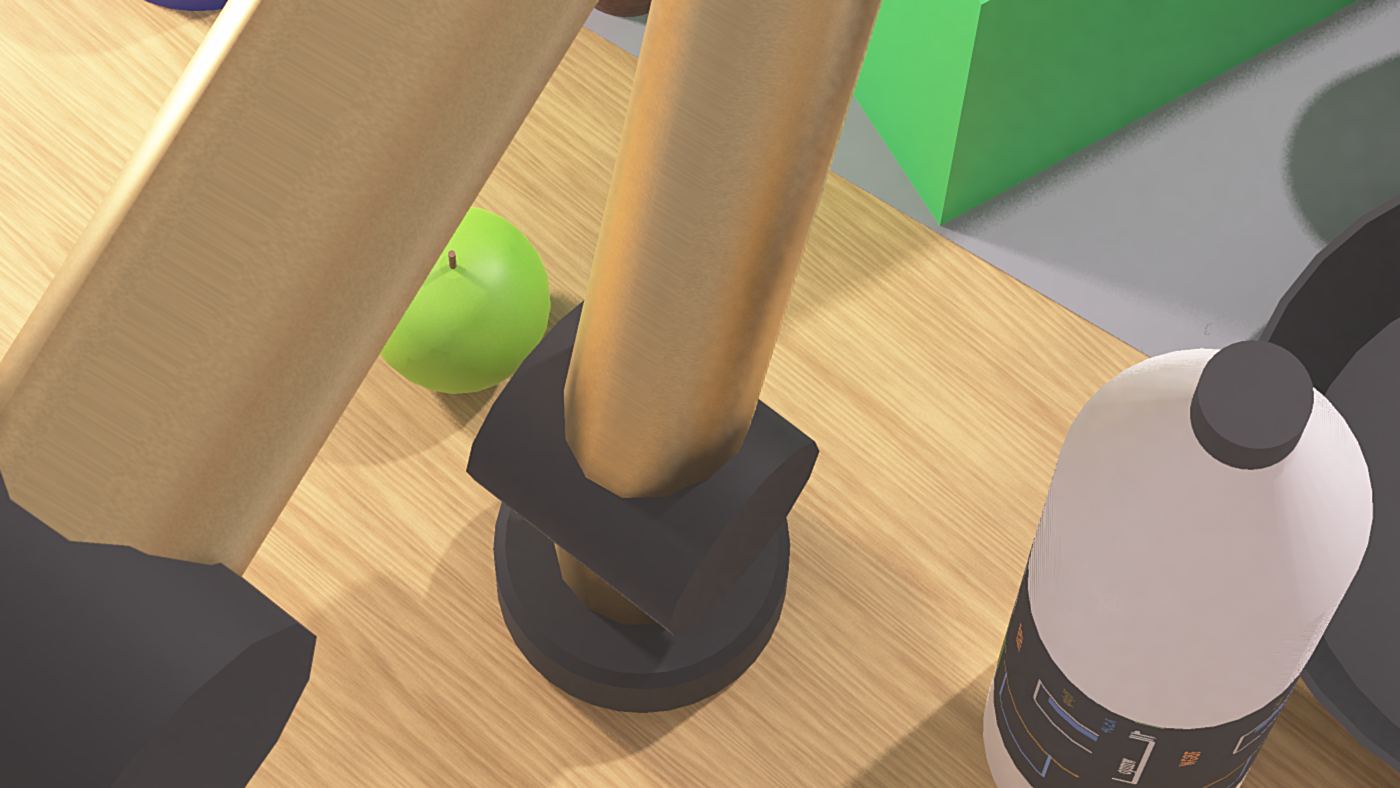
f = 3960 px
Q1. What's the camera depth reading for the bottle at 1178,575, in meters? Just the number.
A1. 1.063

Q2. please estimate depth for the spot at 608,173
Measure in meters. Just the number.
A2. 1.380

Q3. Say how far the spot at 1171,498 is from the bottle at 1178,575. Measure in meters. Just the number.
A3. 0.025

Q4. Depth of the spot at 695,234 from the viewer, in meters? Just the number.
A4. 1.058

